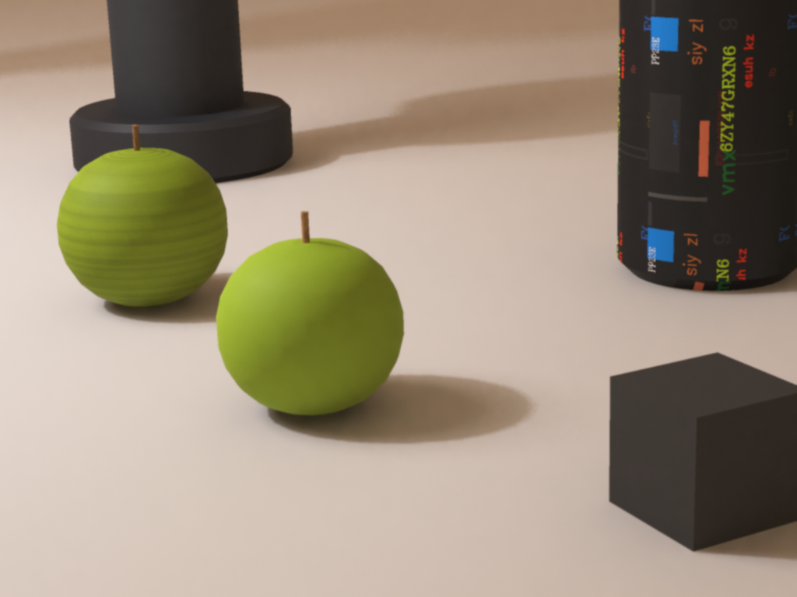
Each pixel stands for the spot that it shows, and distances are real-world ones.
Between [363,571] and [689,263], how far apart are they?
0.27m

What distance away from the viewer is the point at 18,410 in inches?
20.30

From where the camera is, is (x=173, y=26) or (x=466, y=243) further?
(x=173, y=26)

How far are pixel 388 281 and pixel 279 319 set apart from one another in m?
0.04

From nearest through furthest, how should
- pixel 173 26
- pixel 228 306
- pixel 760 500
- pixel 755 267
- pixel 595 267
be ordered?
1. pixel 760 500
2. pixel 228 306
3. pixel 755 267
4. pixel 595 267
5. pixel 173 26

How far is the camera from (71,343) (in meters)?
0.58

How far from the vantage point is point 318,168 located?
88.5 centimetres

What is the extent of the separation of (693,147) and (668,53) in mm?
38

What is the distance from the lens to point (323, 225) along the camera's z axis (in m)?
0.75

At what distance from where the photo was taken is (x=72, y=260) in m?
0.61

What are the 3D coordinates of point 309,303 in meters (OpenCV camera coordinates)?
(-0.028, 0.002, 0.473)

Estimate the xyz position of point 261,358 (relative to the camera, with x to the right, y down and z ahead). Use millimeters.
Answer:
(-43, 19, 477)

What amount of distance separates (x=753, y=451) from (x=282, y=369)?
150mm

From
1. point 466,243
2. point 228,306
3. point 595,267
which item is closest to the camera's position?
point 228,306

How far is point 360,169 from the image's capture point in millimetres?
877

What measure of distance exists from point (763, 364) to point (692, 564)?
0.528ft

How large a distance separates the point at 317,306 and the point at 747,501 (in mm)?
145

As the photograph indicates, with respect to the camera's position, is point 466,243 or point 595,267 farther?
point 466,243

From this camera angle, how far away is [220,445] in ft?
1.58

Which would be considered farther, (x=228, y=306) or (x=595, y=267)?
(x=595, y=267)

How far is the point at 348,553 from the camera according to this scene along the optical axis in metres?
0.41

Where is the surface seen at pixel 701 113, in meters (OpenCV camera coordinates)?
(0.119, -0.073, 0.599)

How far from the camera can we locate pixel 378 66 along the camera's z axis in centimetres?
127.8
